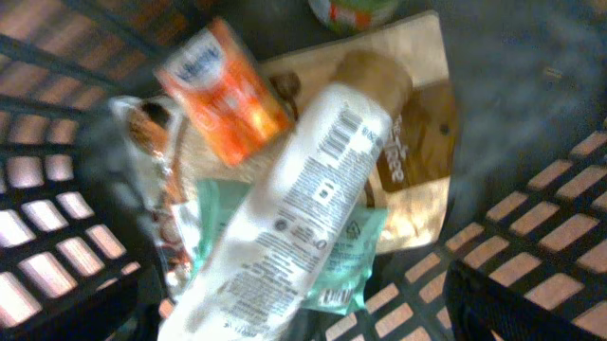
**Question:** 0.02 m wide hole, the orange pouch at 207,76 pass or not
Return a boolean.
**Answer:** False

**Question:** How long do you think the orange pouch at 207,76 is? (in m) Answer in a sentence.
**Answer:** Measured end to end, the orange pouch at 207,76 is approximately 0.077 m.

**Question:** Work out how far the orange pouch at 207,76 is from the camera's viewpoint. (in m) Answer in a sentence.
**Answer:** The estimated depth of the orange pouch at 207,76 from the camera is 0.183 m.

